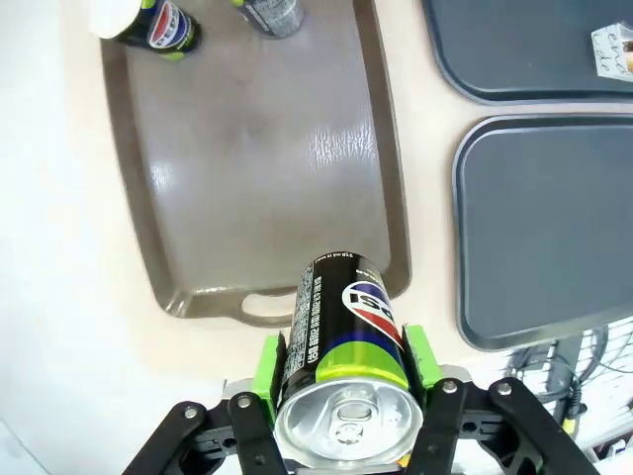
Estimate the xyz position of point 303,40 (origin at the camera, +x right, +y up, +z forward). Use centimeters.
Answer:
(-1.2, 19.2, 30.4)

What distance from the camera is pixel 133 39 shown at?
0.745 ft

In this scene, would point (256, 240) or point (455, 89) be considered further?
point (256, 240)

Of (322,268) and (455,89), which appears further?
(455,89)

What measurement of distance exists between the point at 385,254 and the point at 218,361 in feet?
0.85

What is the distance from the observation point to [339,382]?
0.10 metres

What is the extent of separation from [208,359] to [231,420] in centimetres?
37.7

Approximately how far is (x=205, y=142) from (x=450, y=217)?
263mm

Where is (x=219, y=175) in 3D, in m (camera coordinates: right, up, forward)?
(-0.100, 0.069, 0.358)

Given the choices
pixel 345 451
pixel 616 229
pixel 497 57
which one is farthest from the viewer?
pixel 616 229

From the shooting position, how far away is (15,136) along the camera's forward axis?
0.37 metres

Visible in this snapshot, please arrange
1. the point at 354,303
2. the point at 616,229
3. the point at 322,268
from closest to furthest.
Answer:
1. the point at 354,303
2. the point at 322,268
3. the point at 616,229

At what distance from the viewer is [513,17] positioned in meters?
0.27

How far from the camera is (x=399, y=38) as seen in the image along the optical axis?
11.71 inches

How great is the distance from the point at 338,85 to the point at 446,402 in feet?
0.97

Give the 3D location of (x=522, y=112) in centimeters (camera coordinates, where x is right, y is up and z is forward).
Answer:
(20.8, 13.1, 30.3)

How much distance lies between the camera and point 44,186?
390mm

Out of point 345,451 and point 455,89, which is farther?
point 455,89

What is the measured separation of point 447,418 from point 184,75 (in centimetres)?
36.9

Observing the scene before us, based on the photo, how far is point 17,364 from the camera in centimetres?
54.8

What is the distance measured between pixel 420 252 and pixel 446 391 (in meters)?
0.28

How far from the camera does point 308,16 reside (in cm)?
29.6

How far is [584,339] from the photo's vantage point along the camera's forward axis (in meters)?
0.53
